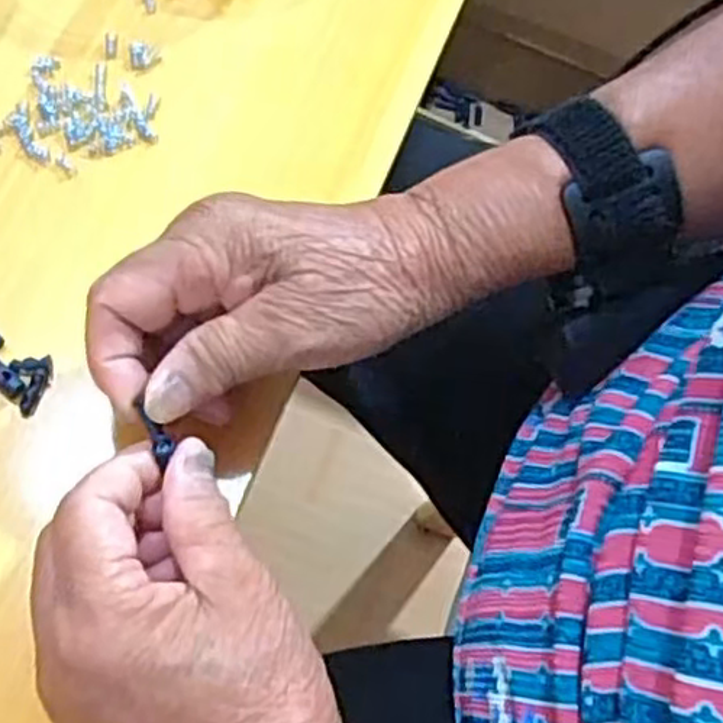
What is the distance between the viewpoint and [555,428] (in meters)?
0.35

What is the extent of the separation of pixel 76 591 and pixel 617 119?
0.23 metres

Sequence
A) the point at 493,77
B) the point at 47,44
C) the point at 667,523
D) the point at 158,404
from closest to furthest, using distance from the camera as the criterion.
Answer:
the point at 667,523, the point at 158,404, the point at 47,44, the point at 493,77

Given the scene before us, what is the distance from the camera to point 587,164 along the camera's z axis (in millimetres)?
313

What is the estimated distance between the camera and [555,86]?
100.8 centimetres

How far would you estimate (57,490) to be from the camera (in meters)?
0.33

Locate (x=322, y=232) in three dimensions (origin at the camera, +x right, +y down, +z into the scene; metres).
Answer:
(-0.014, -0.042, 0.303)

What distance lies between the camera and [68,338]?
0.35 metres

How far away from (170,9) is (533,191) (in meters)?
0.22

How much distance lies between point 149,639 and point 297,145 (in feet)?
0.81

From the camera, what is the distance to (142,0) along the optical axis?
43.0 centimetres

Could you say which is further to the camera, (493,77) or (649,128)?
(493,77)

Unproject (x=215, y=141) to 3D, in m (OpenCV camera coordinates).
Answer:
(-0.067, -0.099, 0.411)

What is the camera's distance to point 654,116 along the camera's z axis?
1.021ft

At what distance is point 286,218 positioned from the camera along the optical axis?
30.0 cm

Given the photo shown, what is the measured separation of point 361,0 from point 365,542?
0.52m

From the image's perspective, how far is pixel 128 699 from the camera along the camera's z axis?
25.0 cm

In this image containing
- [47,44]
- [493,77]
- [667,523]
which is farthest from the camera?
[493,77]

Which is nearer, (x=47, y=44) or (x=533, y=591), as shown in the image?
(x=533, y=591)

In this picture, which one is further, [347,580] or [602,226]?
[347,580]

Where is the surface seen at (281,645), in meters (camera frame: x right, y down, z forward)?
(-0.024, 0.085, 0.270)

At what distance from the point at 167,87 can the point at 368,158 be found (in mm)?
97
